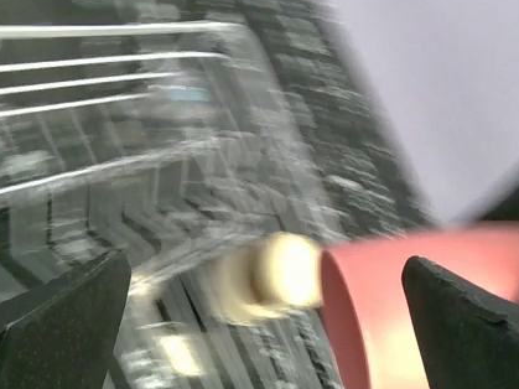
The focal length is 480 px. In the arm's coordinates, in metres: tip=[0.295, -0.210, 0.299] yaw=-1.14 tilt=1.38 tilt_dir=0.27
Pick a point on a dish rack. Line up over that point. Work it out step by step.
Dish rack: at (37, 148)
Where the gripper would land: (14, 363)
Offset right in the picture ≈ -0.022 m, ignoring height (the point only appears right of the landing spot because of the viewpoint)
Offset up in the picture ≈ 0.175 m
Picture right, in the arm's axes = (cos(yaw), sin(yaw)) = (cos(-1.14), sin(-1.14)) = (0.418, -0.909)
Picture up, in the arm's axes = (-sin(yaw), cos(yaw)) = (0.909, 0.418)
Move = offset right × picture right + offset up × picture up = -0.022 × (0.418, -0.909) + 0.175 × (0.909, 0.418) = (0.150, 0.093) m
Goal = tip + move = (0.295, -0.210) + (0.150, 0.093) = (0.445, -0.117) m
Distance to move = √(0.150² + 0.093²) = 0.176 m
Already lined up (within 0.02 m)? 0.176 ≥ 0.02, so no
